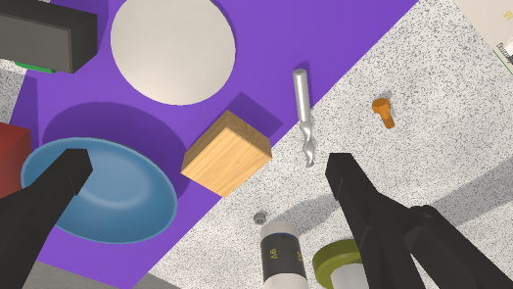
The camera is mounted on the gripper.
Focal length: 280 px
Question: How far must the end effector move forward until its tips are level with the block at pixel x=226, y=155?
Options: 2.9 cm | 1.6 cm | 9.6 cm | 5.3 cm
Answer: 9.6 cm

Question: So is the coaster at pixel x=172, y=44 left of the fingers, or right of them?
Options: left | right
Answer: left

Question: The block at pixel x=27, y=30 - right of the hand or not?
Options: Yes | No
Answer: No

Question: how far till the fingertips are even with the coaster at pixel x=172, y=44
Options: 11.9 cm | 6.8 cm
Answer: 11.9 cm

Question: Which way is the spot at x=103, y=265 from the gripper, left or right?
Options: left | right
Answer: left

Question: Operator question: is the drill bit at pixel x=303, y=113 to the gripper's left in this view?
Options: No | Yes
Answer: No

